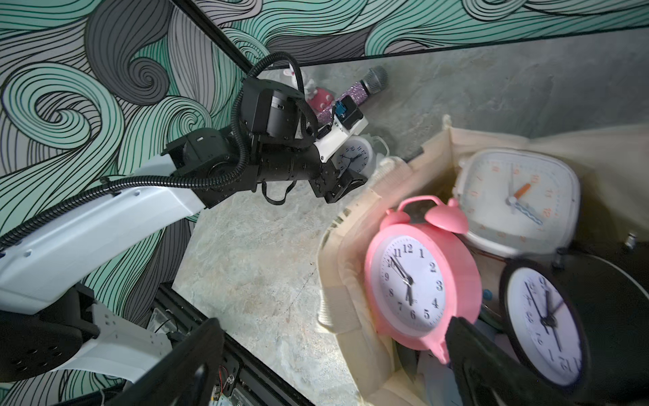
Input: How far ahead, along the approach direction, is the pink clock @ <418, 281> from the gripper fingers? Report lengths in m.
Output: about 0.095 metres
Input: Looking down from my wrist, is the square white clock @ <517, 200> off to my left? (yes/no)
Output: no
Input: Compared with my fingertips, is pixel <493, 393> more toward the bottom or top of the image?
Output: bottom
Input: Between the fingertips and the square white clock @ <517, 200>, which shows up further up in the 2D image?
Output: the square white clock @ <517, 200>
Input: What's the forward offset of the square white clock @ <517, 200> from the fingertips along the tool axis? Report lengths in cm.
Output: about 11.9 centimetres
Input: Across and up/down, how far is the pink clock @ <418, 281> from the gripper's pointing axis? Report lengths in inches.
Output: right 3.1 inches and down 2.7 inches
